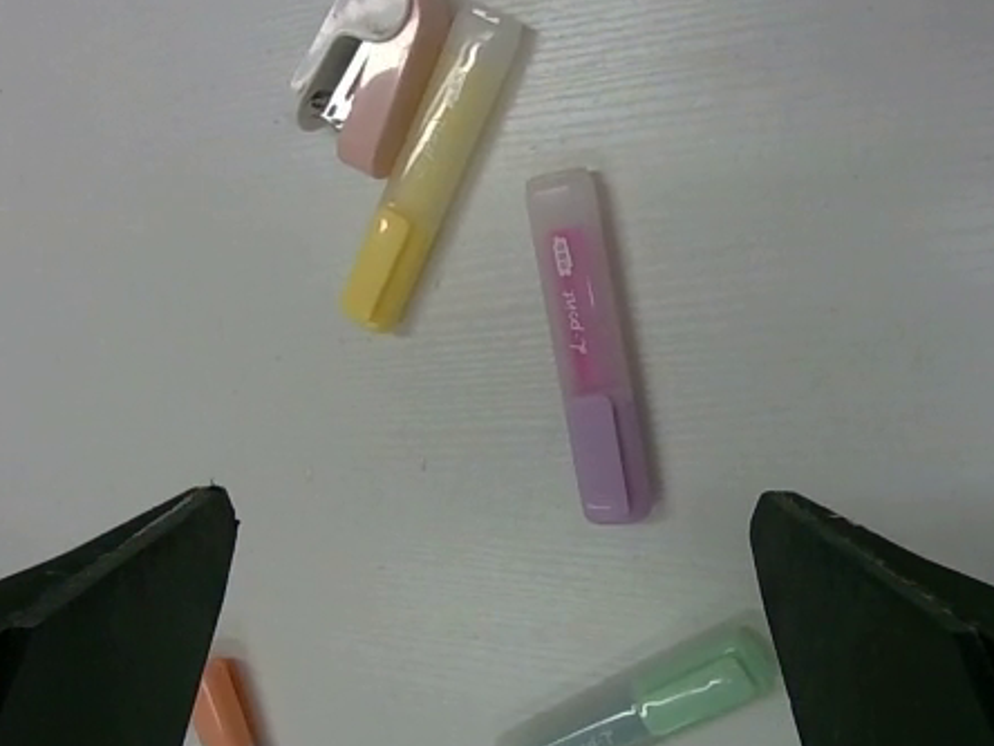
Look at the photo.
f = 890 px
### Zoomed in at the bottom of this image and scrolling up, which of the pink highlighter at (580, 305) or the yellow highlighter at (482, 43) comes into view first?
the pink highlighter

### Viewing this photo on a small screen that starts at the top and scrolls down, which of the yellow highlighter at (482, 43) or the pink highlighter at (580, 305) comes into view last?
the pink highlighter

